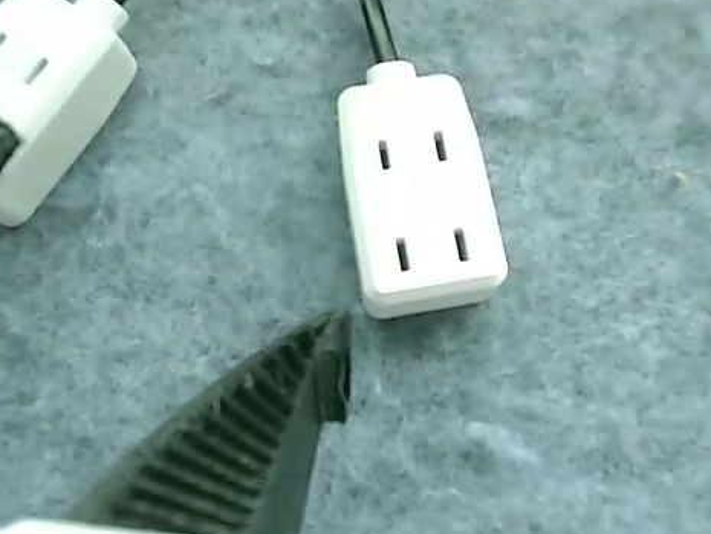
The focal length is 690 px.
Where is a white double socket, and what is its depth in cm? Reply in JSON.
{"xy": [421, 193], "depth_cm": 14.2}
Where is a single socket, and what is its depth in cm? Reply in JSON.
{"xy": [37, 94], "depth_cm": 14.8}
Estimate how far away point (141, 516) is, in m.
0.079
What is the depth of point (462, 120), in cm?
14.8
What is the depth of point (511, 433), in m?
0.146
